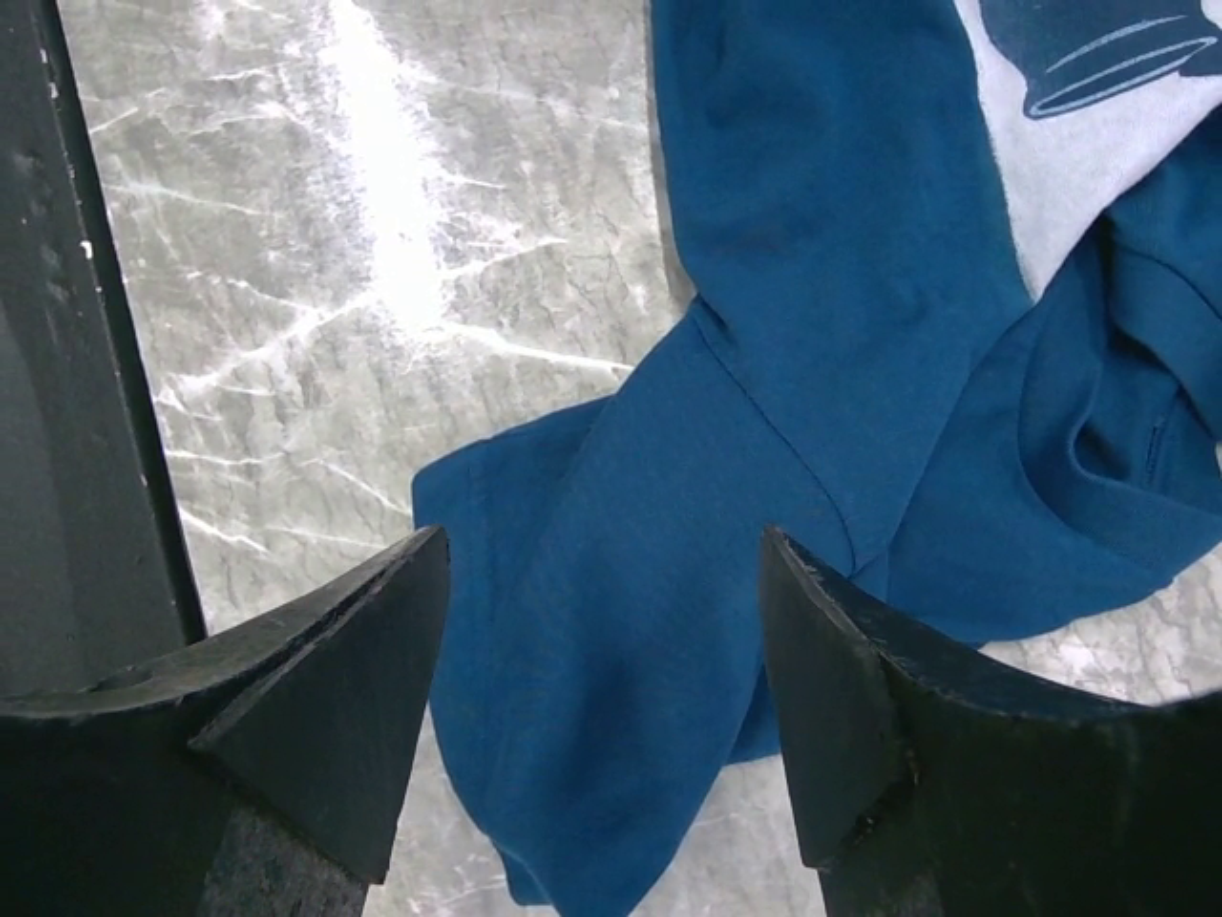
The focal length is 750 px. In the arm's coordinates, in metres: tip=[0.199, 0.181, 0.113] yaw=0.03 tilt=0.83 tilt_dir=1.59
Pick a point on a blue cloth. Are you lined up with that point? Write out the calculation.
Blue cloth: pixel (863, 390)
Going straight down, the gripper lands at: (609, 505)
Error right in the picture ≈ 0.077 m
Error up in the picture ≈ 0.034 m
Picture right, in the arm's axes = (cos(yaw), sin(yaw)) = (cos(0.03), sin(0.03)) = (1.000, 0.030)
Picture up, in the arm's axes = (-sin(yaw), cos(yaw)) = (-0.030, 1.000)
Move = error right · picture right + error up · picture up = 0.077 · (1.000, 0.030) + 0.034 · (-0.030, 1.000) = (0.076, 0.036) m
Goal = tip + move = (0.199, 0.181) + (0.076, 0.036) = (0.275, 0.217) m
Length of the move = √(0.076² + 0.036²) = 0.084 m
Lined up (within 0.02 m)? 0.084 ≥ 0.02, so no
